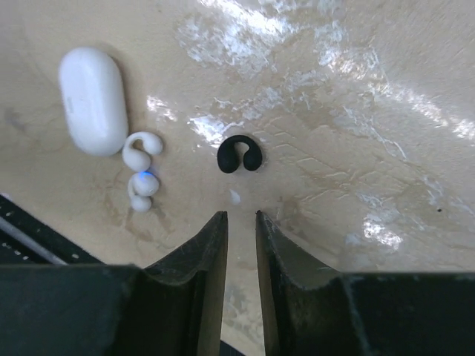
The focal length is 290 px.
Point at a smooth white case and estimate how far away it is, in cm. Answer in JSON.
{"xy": [90, 74], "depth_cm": 17.0}
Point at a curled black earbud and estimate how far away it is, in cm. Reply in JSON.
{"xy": [228, 159], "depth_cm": 17.3}
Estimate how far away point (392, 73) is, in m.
0.15
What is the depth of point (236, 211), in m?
0.19
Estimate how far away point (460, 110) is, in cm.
14.5
